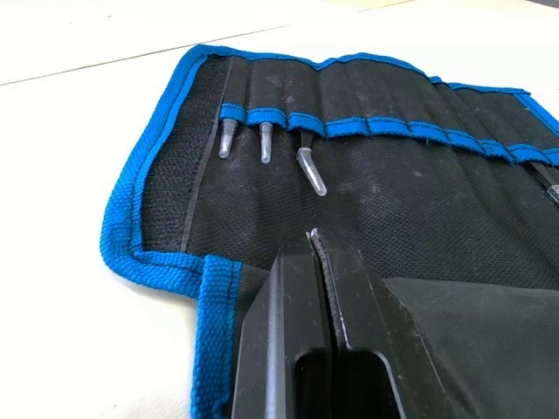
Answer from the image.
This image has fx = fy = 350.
> Give the depth of the spot at (386, 305) relative to the camera. Use cm. Just the number.
6.6
> Work out how far the spot at (534, 101) is from the spot at (424, 298). Use cm. Just the number.
18.8
> What distance is the spot at (370, 286) from the camera at? Use cm. Just the number.
6.9
> camera to the spot at (452, 374) distance pls
Use cm. Just the number.
9.0
> Quick one: the spot at (369, 138) or the spot at (117, 182), which is farther out from the camera?
spot at (369, 138)
> Estimate how far from the lens the spot at (424, 298) is. Use cm. Just the number.
10.2
